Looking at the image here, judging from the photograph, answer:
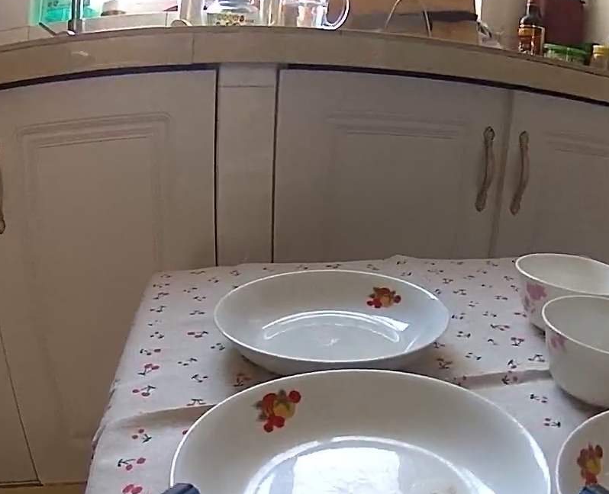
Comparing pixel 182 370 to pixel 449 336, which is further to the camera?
pixel 449 336

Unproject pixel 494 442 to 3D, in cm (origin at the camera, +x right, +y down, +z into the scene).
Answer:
(10.0, 10.2, 27.6)

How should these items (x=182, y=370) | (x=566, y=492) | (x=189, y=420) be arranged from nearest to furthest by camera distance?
(x=566, y=492) < (x=189, y=420) < (x=182, y=370)

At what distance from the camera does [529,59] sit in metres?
0.817

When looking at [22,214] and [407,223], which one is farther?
[407,223]

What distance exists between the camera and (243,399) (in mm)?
310

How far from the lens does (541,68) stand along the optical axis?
82.7 cm

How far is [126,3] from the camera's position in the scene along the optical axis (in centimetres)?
123.4

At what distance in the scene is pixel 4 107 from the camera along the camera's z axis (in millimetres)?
742

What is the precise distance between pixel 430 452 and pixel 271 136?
2.020 ft

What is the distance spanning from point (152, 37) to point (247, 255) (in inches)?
14.17

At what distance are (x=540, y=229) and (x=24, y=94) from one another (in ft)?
2.880

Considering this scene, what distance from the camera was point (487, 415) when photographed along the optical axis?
0.288 m

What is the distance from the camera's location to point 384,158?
87.8 cm

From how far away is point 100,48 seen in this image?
712mm

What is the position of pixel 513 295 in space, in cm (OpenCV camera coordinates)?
(21.6, 4.7, 56.1)

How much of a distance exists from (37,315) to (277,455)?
2.205 ft

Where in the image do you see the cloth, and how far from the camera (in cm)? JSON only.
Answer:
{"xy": [479, 336], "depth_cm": 45.9}
